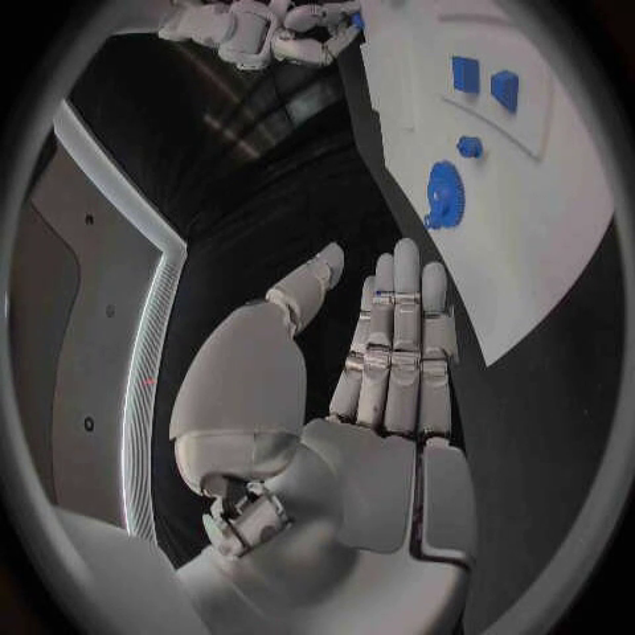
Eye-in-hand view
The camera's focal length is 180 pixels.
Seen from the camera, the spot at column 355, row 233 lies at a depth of 0.803 metres.
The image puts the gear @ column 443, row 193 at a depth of 0.139 metres.
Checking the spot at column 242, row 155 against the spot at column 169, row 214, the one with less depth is the spot at column 242, row 155.
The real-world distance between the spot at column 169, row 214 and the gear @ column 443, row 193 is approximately 2.027 metres.
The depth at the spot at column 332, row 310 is 0.732 metres.
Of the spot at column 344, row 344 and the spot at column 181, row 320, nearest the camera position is the spot at column 344, row 344.
